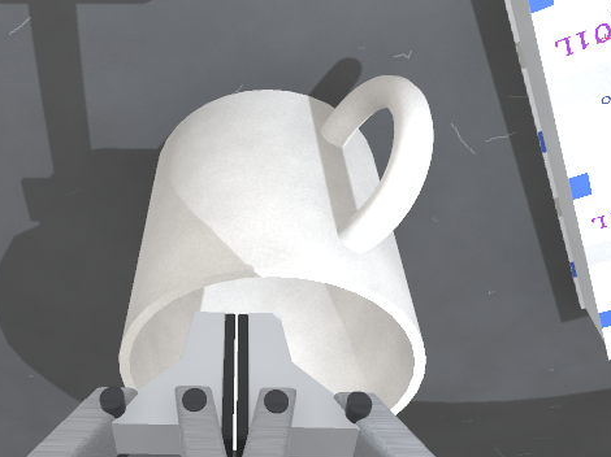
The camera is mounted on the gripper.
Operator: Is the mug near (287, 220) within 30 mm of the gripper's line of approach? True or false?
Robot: True.
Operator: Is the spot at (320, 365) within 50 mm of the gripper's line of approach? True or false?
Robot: False.
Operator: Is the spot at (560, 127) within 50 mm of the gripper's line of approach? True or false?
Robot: False.
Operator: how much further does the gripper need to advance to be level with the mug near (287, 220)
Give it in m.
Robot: 0.038 m.
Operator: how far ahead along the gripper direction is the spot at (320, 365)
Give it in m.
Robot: 0.048 m.
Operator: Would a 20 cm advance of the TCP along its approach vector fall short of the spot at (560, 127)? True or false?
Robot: False.
